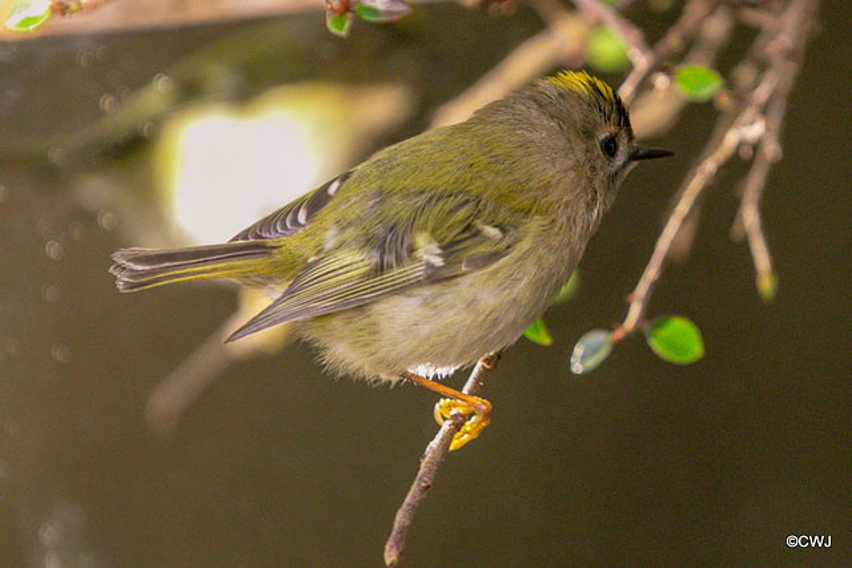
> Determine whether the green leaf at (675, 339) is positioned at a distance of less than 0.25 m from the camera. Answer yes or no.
yes
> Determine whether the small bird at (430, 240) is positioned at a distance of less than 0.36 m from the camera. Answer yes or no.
yes
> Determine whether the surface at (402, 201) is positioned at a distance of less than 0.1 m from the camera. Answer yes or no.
no
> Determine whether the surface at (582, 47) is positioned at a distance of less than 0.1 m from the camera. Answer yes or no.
no
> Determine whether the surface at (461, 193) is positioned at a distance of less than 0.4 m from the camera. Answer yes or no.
yes
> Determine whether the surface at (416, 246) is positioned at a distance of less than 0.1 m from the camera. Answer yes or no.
no
